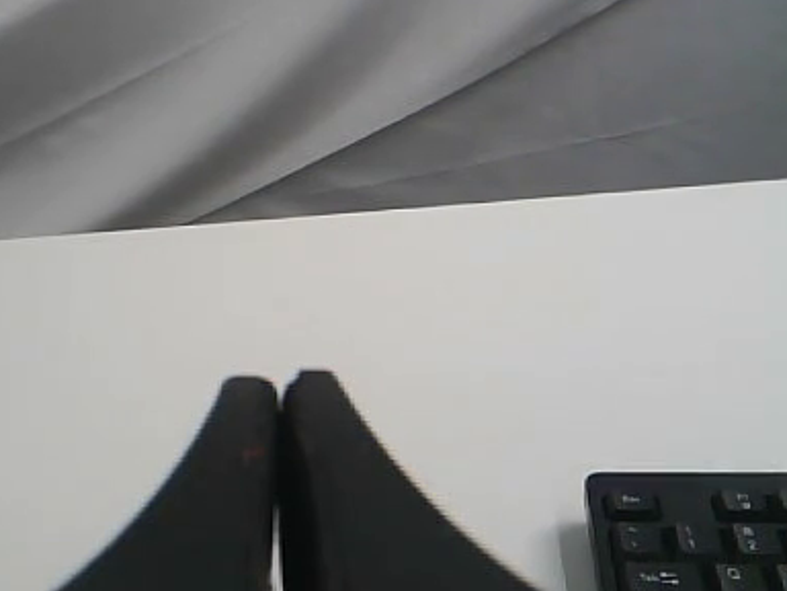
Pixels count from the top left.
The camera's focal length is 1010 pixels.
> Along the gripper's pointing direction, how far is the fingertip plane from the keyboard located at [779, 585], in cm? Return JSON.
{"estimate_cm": 16}
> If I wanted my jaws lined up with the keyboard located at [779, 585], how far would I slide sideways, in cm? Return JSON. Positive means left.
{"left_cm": -16}
